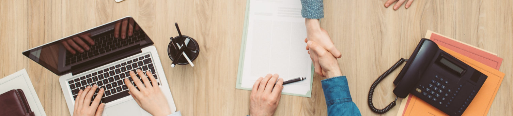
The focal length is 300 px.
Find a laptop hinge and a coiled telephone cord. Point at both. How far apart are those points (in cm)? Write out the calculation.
Laptop hinge: at (105, 59), depth: about 92.1 cm
Coiled telephone cord: at (376, 84), depth: about 90.7 cm
Gap across the image: about 81.6 cm
Depth gap = 92.1 - 90.7 = 1.4 cm
Distance = sqrt(gap across the image^2 + depth gap^2) = sqrt(81.6^2 + 1.4^2) = 81.6 cm
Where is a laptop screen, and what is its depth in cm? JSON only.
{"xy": [90, 46], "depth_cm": 87.7}
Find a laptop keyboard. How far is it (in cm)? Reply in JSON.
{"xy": [114, 78], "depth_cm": 92.9}
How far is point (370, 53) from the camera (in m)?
0.925
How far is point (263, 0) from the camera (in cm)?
94.0
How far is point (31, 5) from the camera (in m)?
0.986
